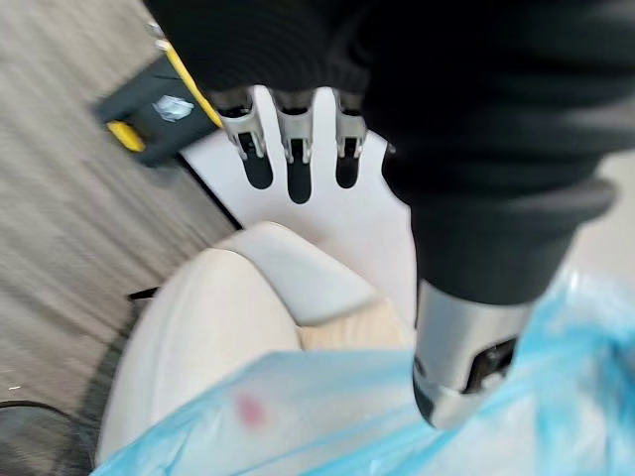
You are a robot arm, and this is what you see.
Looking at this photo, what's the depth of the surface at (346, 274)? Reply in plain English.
The picture puts the surface at (346, 274) at a depth of 1.003 m.
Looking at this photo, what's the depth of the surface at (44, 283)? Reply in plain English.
The picture puts the surface at (44, 283) at a depth of 0.705 m.
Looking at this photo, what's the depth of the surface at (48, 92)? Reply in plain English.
The picture puts the surface at (48, 92) at a depth of 0.934 m.
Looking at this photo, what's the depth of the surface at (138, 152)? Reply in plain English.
The picture puts the surface at (138, 152) at a depth of 1.189 m.
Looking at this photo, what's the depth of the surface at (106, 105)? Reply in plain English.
The picture puts the surface at (106, 105) at a depth of 1.084 m.
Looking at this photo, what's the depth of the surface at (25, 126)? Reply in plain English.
The picture puts the surface at (25, 126) at a depth of 0.816 m.
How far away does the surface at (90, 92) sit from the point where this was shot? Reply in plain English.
The distance from the camera to the surface at (90, 92) is 1.135 m.
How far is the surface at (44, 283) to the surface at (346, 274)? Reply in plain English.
The estimated distance from the surface at (346, 274) to the surface at (44, 283) is 0.793 m.
